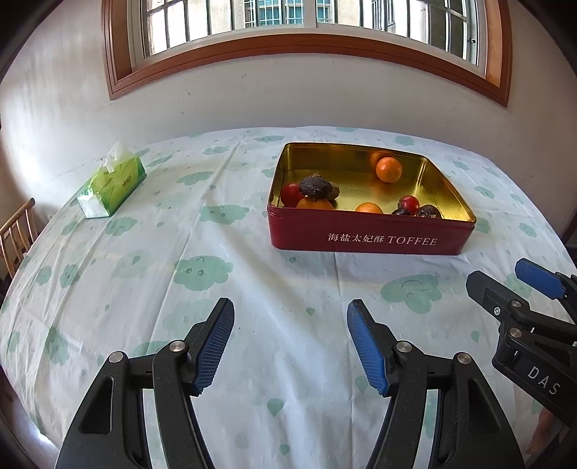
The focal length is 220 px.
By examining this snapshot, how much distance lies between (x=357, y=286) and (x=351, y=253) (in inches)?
1.63

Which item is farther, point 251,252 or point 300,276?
point 251,252

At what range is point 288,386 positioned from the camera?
5.33 inches

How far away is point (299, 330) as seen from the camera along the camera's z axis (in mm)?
167

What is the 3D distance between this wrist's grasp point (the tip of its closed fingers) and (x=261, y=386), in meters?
0.071

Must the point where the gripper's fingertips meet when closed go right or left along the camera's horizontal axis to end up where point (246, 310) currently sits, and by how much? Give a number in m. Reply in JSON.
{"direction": "left", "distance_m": 0.037}

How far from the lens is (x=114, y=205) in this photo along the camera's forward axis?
0.296 meters

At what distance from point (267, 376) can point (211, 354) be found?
8.2 cm

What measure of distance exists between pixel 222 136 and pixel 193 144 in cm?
7.9

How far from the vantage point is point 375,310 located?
176 millimetres

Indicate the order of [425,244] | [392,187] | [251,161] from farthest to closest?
[251,161], [392,187], [425,244]

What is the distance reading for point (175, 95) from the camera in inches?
21.77

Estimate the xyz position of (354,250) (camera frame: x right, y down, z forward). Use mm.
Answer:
(66, 7, 222)

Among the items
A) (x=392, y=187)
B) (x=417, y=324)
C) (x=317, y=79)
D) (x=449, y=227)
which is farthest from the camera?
(x=317, y=79)

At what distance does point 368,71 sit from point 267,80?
0.999 feet

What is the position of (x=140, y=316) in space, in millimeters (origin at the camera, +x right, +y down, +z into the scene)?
(-146, 70, 172)

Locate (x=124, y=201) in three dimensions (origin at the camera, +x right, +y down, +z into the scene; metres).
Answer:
(-0.305, -0.079, 0.321)

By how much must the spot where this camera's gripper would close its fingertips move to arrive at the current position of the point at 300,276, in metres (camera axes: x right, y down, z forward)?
(0.010, -0.004, 0.074)

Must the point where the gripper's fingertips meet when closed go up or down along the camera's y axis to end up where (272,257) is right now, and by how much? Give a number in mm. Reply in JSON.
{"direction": "up", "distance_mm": 22}

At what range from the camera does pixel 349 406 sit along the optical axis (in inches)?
4.80

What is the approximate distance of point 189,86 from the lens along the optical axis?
53.5cm

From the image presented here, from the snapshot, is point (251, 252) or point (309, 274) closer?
point (309, 274)

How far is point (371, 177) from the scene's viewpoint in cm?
33.4

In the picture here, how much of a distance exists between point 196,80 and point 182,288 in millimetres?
684

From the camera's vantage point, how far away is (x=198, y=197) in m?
0.307

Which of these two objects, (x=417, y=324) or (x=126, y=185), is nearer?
(x=417, y=324)

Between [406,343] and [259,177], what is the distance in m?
0.317
